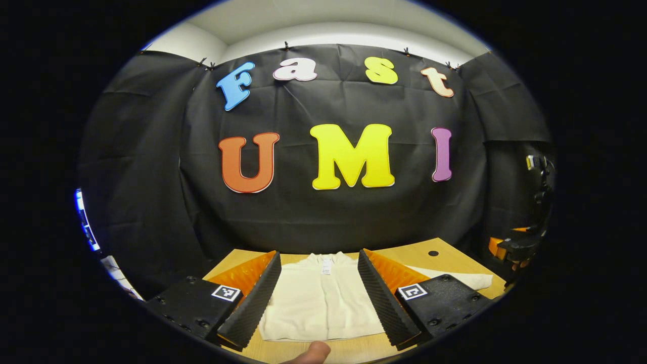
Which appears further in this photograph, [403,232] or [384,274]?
[403,232]

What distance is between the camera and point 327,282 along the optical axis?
1.479 ft

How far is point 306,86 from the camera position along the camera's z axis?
61.2cm

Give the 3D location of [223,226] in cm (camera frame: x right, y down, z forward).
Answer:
(-49.1, 23.6, 66.9)

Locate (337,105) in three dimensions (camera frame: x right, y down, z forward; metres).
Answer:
(0.065, -0.387, 0.616)

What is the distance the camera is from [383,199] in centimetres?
63.7

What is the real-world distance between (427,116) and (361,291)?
89.5cm

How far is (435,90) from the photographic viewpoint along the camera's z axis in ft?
1.93

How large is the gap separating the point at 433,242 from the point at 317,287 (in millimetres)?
602

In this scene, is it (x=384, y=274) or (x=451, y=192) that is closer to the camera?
(x=384, y=274)

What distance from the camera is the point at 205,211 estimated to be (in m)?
0.66

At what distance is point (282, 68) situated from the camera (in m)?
0.61

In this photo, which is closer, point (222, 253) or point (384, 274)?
point (384, 274)

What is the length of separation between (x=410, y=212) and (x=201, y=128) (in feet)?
3.72

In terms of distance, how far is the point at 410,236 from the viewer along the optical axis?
658 mm

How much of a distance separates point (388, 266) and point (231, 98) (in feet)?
3.09

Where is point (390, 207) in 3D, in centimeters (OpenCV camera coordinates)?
(29.3, 10.9, 64.5)

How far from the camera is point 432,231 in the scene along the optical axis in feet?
2.12

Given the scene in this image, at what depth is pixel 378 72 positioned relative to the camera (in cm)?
60.6

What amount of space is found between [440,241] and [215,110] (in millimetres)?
1393

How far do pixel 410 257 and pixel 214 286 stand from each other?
710mm
